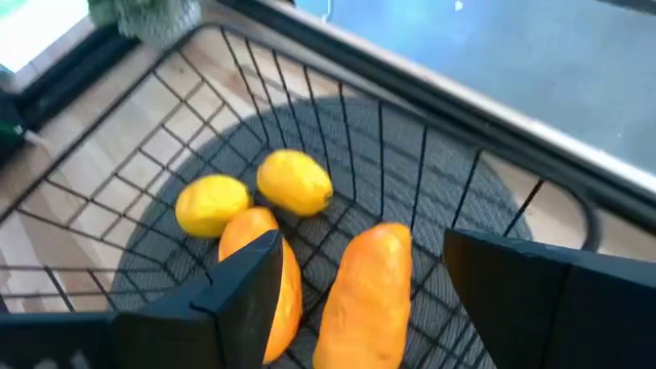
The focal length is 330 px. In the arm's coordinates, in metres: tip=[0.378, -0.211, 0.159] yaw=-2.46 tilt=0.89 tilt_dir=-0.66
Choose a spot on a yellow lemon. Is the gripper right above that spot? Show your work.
Yellow lemon: at (294, 183)
Spot straight below the gripper: (401, 299)
Gap right in the picture ≈ -0.076 m
Gap up in the picture ≈ 0.091 m
Picture right, in the arm's axes = (cos(yaw), sin(yaw)) = (cos(-2.46), sin(-2.46)) = (-0.777, -0.630)
Picture up, in the arm's axes = (-sin(yaw), cos(yaw)) = (0.630, -0.777)
Move = gap right × picture right + gap up × picture up = -0.076 × (-0.777, -0.630) + 0.091 × (0.630, -0.777) = (0.116, -0.023) m
Target = tip + move = (0.378, -0.211) + (0.116, -0.023) = (0.494, -0.234) m
Length of the move = √(0.116² + (-0.023)²) = 0.118 m
Lined up (within 0.02 m)? 0.118 ≥ 0.02, so no
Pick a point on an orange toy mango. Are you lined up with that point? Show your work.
Orange toy mango: at (363, 332)
Spot straight below the gripper: (401, 299)
Gap right in the picture ≈ -0.024 m
Gap up in the picture ≈ -0.019 m
Picture right, in the arm's axes = (cos(yaw), sin(yaw)) = (cos(-2.46), sin(-2.46)) = (-0.777, -0.630)
Picture up, in the arm's axes = (-sin(yaw), cos(yaw)) = (0.630, -0.777)
Move = gap right × picture right + gap up × picture up = -0.024 × (-0.777, -0.630) + (-0.019) × (0.630, -0.777) = (0.007, 0.030) m
Target = tip + move = (0.378, -0.211) + (0.007, 0.030) = (0.385, -0.181) m
Length of the move = √(0.007² + 0.030²) = 0.031 m
Lined up (within 0.02 m)? 0.031 ≥ 0.02, so no
